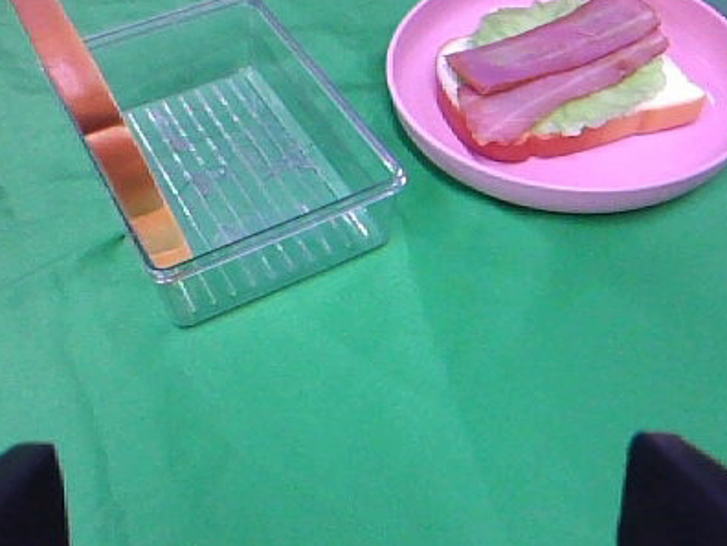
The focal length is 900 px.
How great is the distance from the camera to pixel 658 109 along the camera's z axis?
50.6cm

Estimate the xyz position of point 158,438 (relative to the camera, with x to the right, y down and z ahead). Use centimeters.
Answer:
(-9.1, 7.3, 40.2)

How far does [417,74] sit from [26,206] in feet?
0.781

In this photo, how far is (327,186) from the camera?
500 mm

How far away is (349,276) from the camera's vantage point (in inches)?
18.14

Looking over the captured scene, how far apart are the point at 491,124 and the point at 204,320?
187 millimetres

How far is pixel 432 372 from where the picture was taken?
42.3cm

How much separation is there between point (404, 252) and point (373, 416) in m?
0.099

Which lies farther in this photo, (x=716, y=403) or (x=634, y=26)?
(x=634, y=26)

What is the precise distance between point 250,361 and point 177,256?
6.4 centimetres

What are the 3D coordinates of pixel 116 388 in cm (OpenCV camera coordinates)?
(-11.4, 5.4, 41.8)

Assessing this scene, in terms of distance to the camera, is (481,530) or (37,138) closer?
(481,530)

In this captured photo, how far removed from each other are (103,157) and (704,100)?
1.077 feet

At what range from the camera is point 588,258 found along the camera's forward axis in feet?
1.535

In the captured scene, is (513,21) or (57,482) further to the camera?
(513,21)

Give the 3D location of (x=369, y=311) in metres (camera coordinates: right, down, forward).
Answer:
(0.003, 0.019, 0.446)

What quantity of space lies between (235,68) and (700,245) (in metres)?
0.294

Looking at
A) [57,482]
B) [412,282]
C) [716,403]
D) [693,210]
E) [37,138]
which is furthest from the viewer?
[37,138]

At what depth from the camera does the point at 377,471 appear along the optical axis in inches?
15.39

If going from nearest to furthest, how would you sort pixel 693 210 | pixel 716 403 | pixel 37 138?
pixel 716 403, pixel 693 210, pixel 37 138

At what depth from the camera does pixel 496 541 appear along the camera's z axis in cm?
37.1

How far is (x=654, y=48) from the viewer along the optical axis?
0.511 m

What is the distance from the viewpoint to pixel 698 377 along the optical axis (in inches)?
16.59
